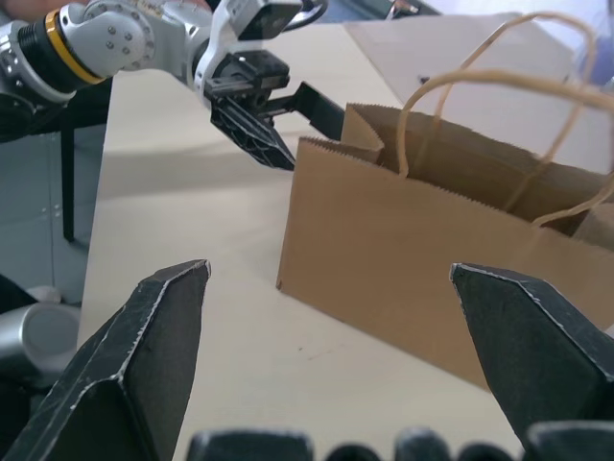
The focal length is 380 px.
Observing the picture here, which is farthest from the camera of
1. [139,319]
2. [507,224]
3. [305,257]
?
[305,257]

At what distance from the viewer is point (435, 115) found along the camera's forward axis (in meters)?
0.258

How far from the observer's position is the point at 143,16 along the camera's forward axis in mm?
291

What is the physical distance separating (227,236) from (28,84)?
203mm

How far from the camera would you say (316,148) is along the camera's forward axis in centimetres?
22.4

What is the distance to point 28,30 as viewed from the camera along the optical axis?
11.62 inches

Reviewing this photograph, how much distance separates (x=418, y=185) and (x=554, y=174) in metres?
0.105

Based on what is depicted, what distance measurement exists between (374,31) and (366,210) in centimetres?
54.7

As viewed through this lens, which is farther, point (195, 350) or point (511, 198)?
point (511, 198)

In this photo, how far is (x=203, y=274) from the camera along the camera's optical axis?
99 mm

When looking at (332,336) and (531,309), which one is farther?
(332,336)

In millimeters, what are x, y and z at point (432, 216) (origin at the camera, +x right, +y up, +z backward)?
(75, 8, -219)

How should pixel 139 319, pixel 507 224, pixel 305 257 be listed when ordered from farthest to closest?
pixel 305 257 → pixel 507 224 → pixel 139 319

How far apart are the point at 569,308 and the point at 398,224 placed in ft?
0.537

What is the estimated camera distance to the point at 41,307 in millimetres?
401

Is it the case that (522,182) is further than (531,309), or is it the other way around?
(522,182)

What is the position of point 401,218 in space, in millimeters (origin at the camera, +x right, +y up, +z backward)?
(60, 7, -228)

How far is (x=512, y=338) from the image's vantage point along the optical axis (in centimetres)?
7.6

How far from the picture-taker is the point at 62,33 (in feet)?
0.943

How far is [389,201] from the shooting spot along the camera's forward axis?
22.5 centimetres

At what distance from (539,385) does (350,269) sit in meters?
0.201

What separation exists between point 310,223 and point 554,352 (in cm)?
19.9

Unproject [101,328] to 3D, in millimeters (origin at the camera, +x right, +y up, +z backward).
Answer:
(-35, -17, -65)
